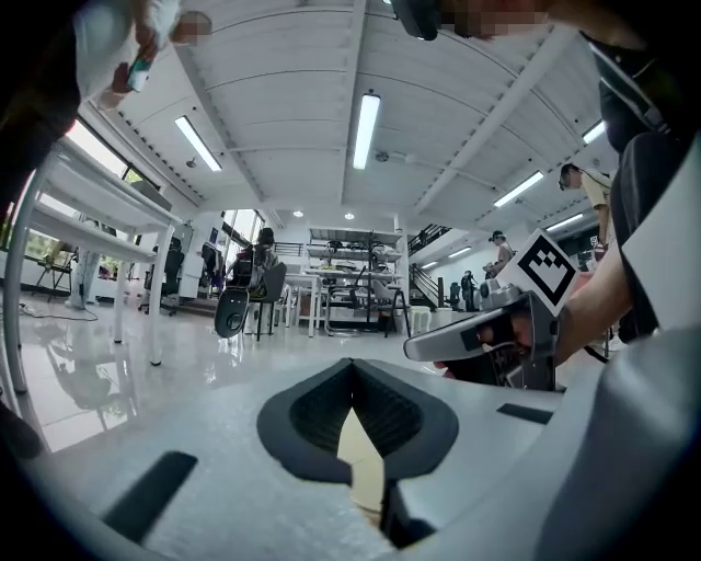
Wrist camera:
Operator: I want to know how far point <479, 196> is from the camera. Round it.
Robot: 3.03m.
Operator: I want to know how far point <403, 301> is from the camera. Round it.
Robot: 2.16m.
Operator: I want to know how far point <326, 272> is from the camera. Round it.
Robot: 2.90m.
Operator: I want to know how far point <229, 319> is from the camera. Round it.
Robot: 1.27m.
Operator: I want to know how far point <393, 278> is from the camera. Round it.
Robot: 3.11m.
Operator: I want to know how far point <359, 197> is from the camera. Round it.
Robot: 3.67m.
